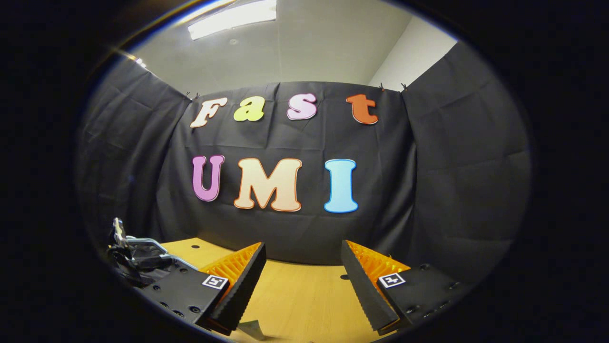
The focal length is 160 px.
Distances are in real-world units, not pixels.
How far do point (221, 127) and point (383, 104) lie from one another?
1141 millimetres

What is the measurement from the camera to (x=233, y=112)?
0.922m

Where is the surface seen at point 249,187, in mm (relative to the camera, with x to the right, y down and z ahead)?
(-300, 72, 777)

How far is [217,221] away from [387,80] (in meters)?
2.360

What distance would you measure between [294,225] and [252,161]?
17.84 inches

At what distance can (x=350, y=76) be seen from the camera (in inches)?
74.35

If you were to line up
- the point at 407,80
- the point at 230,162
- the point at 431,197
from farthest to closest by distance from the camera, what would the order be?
the point at 407,80 → the point at 230,162 → the point at 431,197

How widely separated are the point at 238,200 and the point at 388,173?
835 mm

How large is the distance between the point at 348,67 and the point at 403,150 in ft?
6.307

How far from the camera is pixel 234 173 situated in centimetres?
79.8

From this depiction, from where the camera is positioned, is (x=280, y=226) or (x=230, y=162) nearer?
(x=280, y=226)

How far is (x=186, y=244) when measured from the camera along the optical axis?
64.9 centimetres

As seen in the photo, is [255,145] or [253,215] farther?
[255,145]

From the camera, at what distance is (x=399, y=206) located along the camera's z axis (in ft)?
2.306

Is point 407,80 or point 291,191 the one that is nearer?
point 291,191

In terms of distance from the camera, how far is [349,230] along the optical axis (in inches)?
27.48

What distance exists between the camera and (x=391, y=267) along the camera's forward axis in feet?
0.274

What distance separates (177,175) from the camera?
82.5 cm

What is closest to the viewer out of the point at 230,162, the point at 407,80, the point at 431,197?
the point at 431,197

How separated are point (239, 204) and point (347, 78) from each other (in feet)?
8.352

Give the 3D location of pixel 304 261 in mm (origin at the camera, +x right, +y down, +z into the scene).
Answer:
(-2, 526, 698)

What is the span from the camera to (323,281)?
52.6 cm

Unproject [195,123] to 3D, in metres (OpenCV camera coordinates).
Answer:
(-0.874, -0.474, 0.915)
